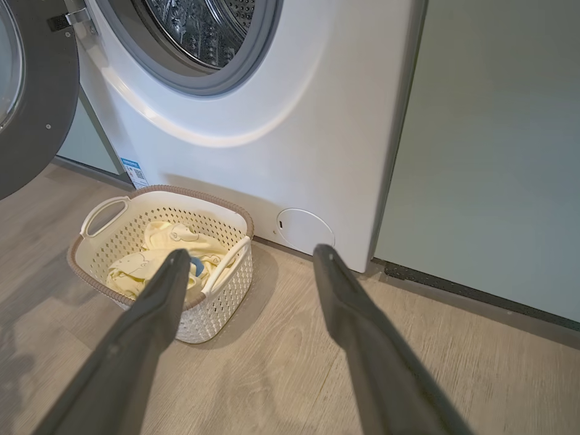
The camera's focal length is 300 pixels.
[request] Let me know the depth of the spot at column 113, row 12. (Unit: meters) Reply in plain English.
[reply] Along the camera's viewing axis, the spot at column 113, row 12 is 0.434 m out.
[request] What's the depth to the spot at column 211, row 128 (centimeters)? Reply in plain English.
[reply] The distance between the lens and the spot at column 211, row 128 is 50.5 cm.
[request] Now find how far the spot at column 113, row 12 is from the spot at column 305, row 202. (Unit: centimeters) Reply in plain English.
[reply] Taking depth into account, the spot at column 305, row 202 and the spot at column 113, row 12 are 42.4 cm apart.
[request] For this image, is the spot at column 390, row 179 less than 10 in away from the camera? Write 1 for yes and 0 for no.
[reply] 0
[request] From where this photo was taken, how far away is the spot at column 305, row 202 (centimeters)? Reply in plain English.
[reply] From the viewpoint of this photo, the spot at column 305, row 202 is 50.0 cm away.
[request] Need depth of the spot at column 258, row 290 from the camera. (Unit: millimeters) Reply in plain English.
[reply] From where the picture was taken, the spot at column 258, row 290 is about 575 mm away.
